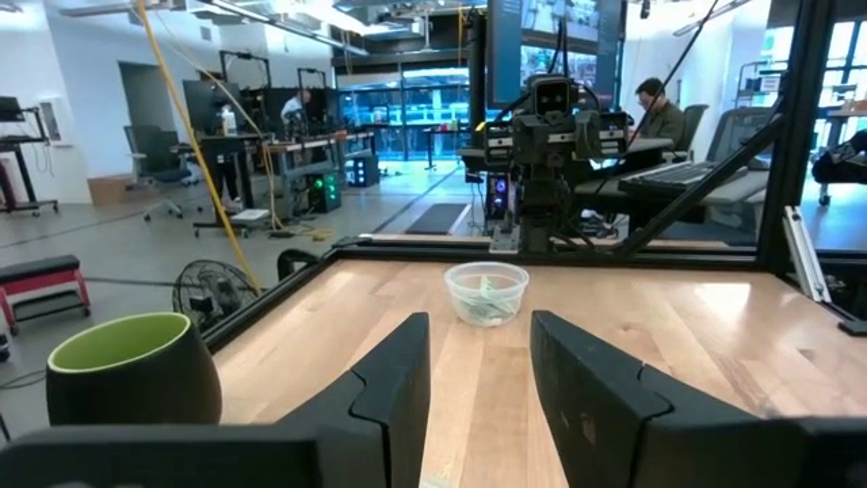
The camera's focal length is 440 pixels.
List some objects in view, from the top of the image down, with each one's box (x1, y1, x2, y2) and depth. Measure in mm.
1. computer monitor: [486, 0, 625, 108]; 1243 mm
2. computer monitor: [183, 80, 247, 134]; 4459 mm
3. black office chair: [125, 125, 194, 221]; 5264 mm
4. black computer tower: [347, 155, 379, 187]; 5740 mm
5. black keyboard: [618, 161, 746, 197]; 971 mm
6. black computer tower: [306, 171, 341, 213]; 5195 mm
7. black floor mat: [405, 203, 469, 236]; 4354 mm
8. red step stool: [0, 255, 91, 336]; 2709 mm
9. black fan: [172, 260, 256, 332]; 1823 mm
10. clear plastic bowl: [444, 262, 530, 327]; 525 mm
11. black and green cup: [46, 313, 222, 426]; 290 mm

